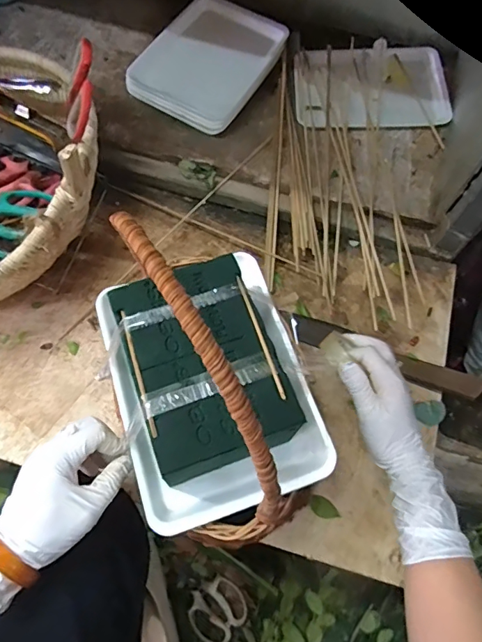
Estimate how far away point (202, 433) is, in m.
0.34
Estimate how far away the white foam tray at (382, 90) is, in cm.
69.4
